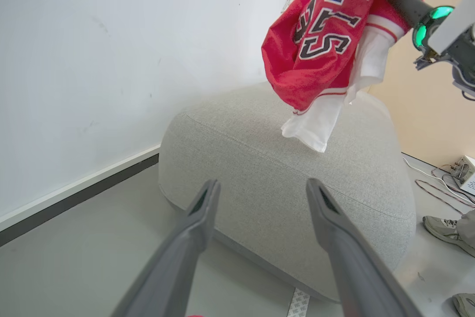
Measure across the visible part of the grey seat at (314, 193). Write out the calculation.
Real size ≈ 56.2 cm
Endpoints: (158, 178), (415, 203)
Apparent size = sqrt((415 - 158)^2 + (203 - 178)^2) = 258 px
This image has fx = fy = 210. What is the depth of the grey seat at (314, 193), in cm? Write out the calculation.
Distance = focal length * real size / apparent size = 210 * 56.2 / 258 = 45.7 cm
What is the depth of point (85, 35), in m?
0.414
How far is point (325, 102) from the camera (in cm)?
34.8
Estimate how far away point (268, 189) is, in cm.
40.0
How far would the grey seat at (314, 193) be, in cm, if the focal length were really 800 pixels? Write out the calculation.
Distance = focal length * real size / apparent size = 800 * 56.2 / 258 = 174.3 cm
